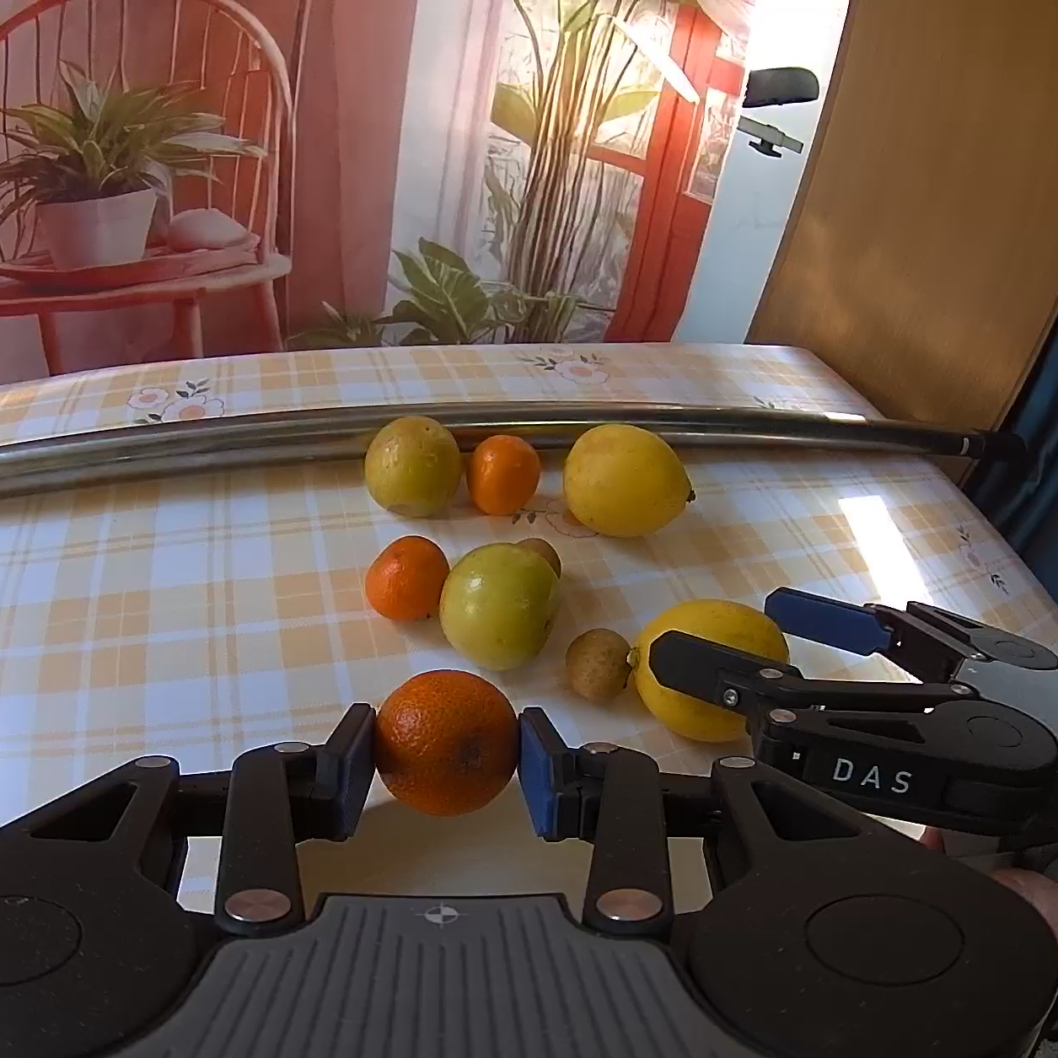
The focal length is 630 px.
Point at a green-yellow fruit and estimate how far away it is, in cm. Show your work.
Pixel: (497, 606)
Edges: (500, 543), (500, 670)
Size in pixels = 670 − 543 = 127 px
Actual size ≈ 5.3 cm
Distance = focal length × actual size ÷ size in pixels = 630 × 5.3 ÷ 127 = 26.3 cm
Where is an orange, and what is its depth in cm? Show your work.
Pixel: (445, 743)
Edges: (446, 670), (446, 817)
Size in pixels = 817 − 670 = 147 px
Actual size ≈ 3.2 cm
Distance = focal length × actual size ÷ size in pixels = 630 × 3.2 ÷ 147 = 13.7 cm
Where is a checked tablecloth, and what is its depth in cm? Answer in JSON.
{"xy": [116, 640], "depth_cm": 26.0}
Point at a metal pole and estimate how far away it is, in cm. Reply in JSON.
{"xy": [201, 450], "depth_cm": 32.9}
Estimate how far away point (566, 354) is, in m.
0.506
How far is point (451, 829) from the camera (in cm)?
20.3
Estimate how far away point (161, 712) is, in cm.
23.9
